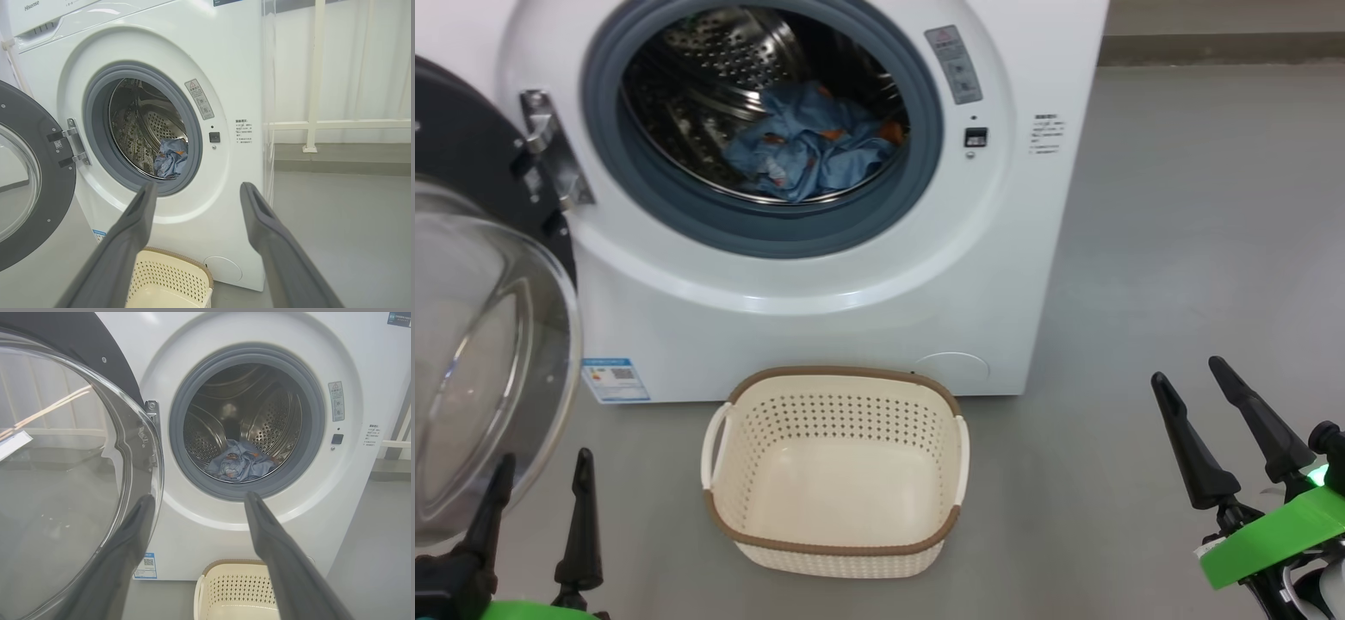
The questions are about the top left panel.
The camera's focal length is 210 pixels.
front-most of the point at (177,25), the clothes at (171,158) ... point at (177,25)
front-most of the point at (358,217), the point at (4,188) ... point at (4,188)
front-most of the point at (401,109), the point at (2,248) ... point at (2,248)
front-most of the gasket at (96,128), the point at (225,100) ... point at (225,100)
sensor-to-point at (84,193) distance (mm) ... 636
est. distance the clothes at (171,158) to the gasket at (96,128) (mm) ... 220
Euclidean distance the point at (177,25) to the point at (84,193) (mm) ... 553
